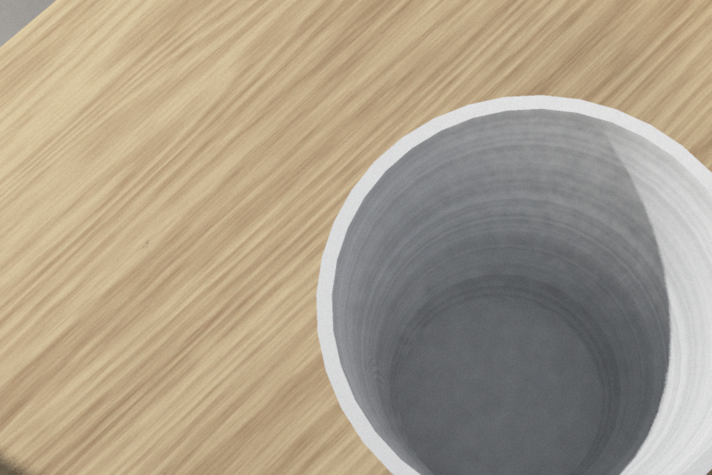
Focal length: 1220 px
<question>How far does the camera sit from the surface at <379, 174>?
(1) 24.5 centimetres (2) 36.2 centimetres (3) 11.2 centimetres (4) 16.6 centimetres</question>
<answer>(1) 24.5 centimetres</answer>
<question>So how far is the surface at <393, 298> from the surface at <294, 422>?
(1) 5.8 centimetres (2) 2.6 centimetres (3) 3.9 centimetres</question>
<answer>(1) 5.8 centimetres</answer>
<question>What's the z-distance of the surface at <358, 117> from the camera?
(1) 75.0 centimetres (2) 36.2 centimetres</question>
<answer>(2) 36.2 centimetres</answer>
